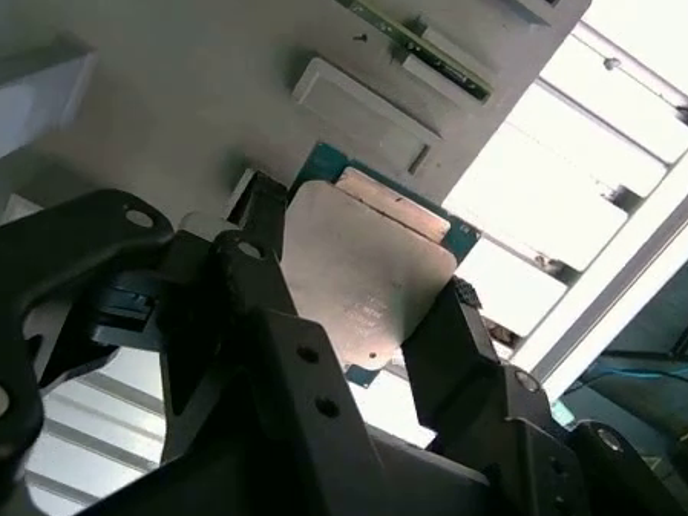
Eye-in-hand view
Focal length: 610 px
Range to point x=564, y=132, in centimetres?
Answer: 24.8 cm
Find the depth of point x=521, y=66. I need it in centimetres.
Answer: 22.9 cm
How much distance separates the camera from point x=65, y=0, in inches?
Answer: 8.4 in
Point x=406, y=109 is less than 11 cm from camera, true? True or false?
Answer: False
